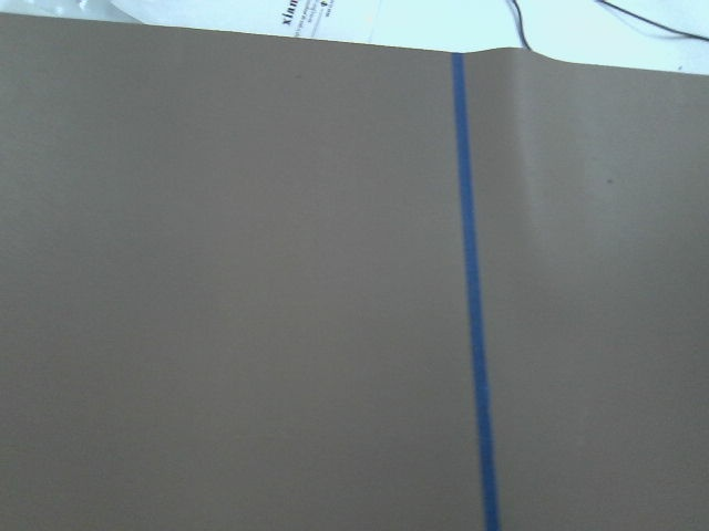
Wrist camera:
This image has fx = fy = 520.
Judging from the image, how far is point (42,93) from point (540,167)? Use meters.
0.391 meters
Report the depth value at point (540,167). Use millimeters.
412 millimeters
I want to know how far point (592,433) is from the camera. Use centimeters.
35.1 centimeters
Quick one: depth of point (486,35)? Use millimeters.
574 millimeters
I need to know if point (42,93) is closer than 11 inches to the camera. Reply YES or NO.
NO
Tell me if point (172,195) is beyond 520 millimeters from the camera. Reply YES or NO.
NO
